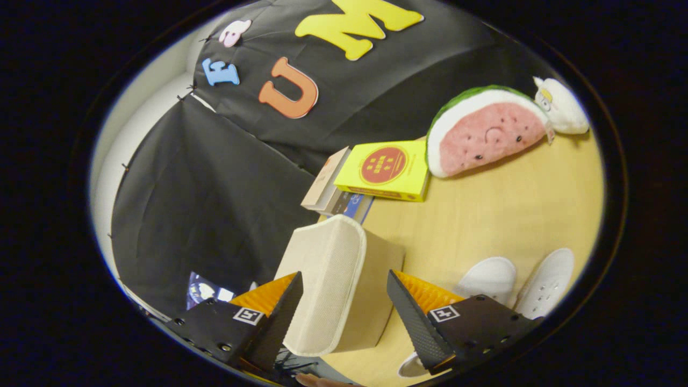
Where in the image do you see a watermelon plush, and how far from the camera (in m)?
(483, 131), 0.201 m

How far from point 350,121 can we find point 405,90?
0.272m

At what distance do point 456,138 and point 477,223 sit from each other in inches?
6.89

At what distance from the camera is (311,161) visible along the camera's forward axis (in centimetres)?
92.5

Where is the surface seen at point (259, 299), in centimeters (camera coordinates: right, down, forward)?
(-5.8, 7.5, 8.2)

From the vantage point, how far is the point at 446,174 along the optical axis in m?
0.322

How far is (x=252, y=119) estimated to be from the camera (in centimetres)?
73.8

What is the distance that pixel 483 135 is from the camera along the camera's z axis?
205 mm

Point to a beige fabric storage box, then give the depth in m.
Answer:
[336, 279], 0.188 m

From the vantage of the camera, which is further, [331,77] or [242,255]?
[242,255]

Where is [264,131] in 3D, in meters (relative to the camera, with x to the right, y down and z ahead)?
(-0.464, -0.414, 0.800)

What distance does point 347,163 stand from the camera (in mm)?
513

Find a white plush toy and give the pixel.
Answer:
(561,108)

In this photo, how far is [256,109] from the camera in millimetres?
674

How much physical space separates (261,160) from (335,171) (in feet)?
1.967

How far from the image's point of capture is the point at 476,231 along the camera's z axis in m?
0.227

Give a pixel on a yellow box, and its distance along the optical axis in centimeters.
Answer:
(384,170), 42.2 centimeters

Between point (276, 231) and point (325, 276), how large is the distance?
2.767ft

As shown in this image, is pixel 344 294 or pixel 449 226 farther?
pixel 449 226

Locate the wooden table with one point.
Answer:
[500, 210]

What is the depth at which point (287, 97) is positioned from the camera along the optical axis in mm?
581

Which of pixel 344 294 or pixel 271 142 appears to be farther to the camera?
pixel 271 142
